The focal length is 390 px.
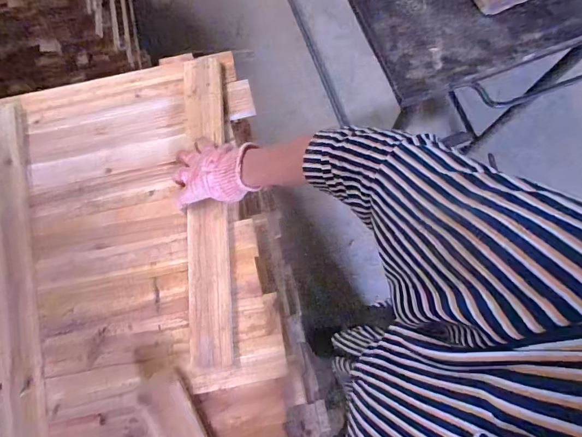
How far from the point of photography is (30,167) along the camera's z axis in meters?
0.648

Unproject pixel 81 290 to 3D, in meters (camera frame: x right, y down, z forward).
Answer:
(-0.329, 0.113, 0.607)

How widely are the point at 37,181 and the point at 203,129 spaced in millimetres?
289

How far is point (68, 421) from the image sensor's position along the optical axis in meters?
0.569

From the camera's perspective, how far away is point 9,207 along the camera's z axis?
24.66 inches

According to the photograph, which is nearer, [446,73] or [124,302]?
[124,302]

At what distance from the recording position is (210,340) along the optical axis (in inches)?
22.33

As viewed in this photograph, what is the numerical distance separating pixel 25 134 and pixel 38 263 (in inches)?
8.73

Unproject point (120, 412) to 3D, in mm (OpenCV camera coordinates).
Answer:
(-252, 288, 574)

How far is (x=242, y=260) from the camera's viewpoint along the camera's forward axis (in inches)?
24.06

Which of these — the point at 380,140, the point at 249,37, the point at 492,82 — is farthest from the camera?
the point at 249,37

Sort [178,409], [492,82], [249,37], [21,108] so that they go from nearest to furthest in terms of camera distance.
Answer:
[178,409] → [21,108] → [492,82] → [249,37]

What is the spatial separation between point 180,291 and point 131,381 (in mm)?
146

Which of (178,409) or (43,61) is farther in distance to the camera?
(43,61)

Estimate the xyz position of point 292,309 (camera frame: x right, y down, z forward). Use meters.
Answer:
(0.004, 0.210, 0.888)

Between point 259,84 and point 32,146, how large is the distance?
3.510 feet

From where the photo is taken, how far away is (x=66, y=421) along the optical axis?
1.870ft

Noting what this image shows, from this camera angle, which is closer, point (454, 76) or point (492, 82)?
point (454, 76)

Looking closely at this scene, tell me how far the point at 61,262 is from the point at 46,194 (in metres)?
0.118

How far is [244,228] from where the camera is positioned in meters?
0.620

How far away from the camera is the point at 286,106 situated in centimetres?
148.1

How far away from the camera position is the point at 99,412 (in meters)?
0.573

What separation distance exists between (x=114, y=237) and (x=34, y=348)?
7.83 inches
